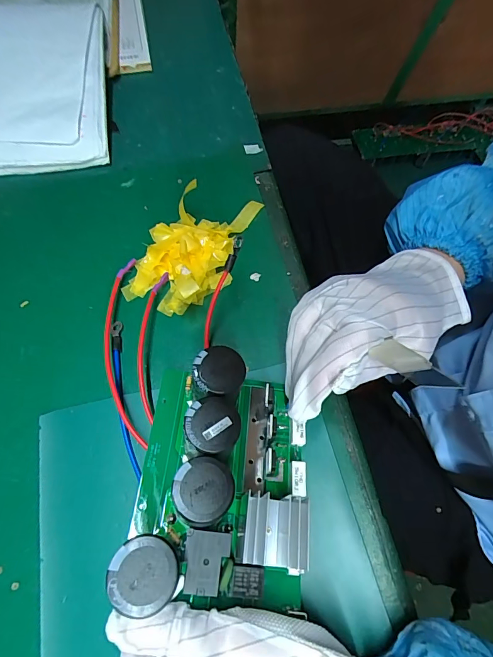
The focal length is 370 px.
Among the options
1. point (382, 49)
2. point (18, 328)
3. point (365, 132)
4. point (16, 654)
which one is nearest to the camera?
point (16, 654)

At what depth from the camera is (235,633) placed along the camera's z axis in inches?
7.33

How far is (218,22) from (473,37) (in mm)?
689

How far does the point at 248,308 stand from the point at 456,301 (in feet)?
0.541

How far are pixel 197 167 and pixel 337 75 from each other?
2.041ft

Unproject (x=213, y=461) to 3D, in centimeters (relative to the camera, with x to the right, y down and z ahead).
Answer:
(-1.9, 7.5, 21.1)

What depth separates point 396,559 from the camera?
260 millimetres

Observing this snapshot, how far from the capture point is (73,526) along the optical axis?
265 mm

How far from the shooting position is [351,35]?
27.82 inches

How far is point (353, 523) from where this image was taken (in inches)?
10.34

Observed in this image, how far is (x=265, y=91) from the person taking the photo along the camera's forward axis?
0.837 meters

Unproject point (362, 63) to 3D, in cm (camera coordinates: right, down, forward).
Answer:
(24.8, -56.6, 79.8)

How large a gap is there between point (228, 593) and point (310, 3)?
0.807m

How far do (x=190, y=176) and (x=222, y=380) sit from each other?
248 mm

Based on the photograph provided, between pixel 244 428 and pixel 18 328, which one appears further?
pixel 18 328

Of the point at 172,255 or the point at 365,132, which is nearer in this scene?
the point at 172,255

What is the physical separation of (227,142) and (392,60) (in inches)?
26.13

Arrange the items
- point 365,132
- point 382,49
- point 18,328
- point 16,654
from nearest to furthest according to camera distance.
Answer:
point 16,654 → point 18,328 → point 382,49 → point 365,132

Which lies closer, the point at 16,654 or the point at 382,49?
the point at 16,654

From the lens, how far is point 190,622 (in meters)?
0.198

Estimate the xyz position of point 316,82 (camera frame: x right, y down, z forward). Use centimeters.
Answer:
(15.4, -54.2, 82.2)

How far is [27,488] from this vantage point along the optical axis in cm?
27.4

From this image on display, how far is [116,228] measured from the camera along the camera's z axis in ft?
1.206
